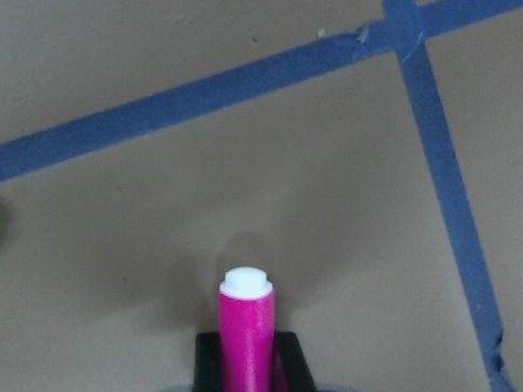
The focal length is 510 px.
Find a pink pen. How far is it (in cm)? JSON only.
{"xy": [247, 358], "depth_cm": 14.0}
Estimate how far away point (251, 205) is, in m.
0.152
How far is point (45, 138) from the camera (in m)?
0.143
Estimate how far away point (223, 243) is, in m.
0.152
